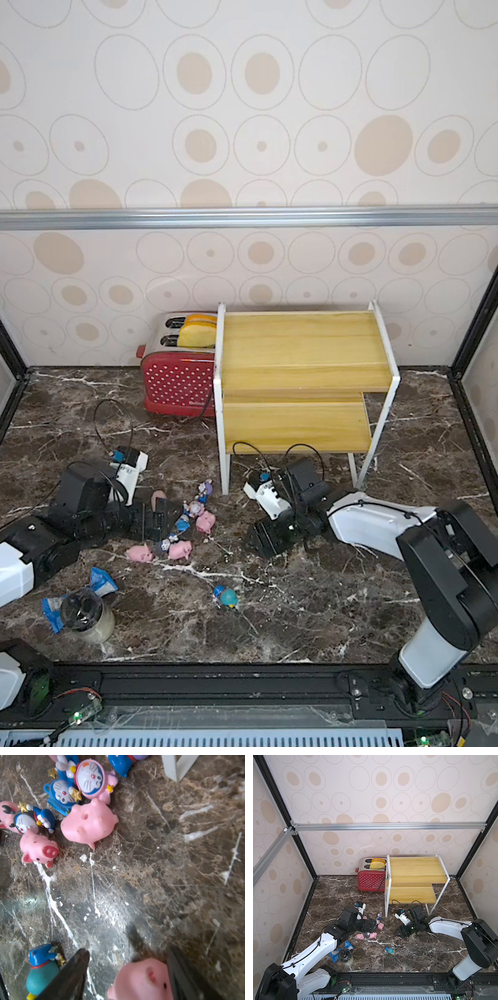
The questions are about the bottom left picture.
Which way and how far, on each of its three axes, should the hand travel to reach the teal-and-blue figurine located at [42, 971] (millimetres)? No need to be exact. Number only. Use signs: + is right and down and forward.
[-89, 55, 21]
